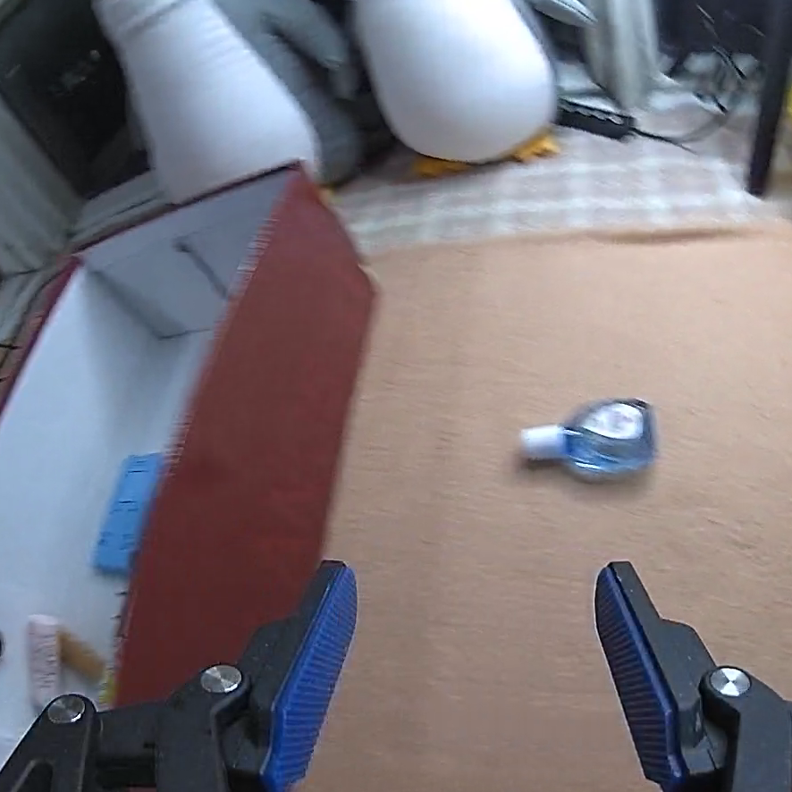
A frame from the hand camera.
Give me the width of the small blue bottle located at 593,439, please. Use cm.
3.2 cm
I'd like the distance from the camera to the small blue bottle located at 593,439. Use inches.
8.9 in
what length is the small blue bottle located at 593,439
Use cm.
5.9 cm
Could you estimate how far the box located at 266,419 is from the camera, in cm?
21.1 cm
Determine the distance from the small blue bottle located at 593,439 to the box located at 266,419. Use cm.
13.4 cm
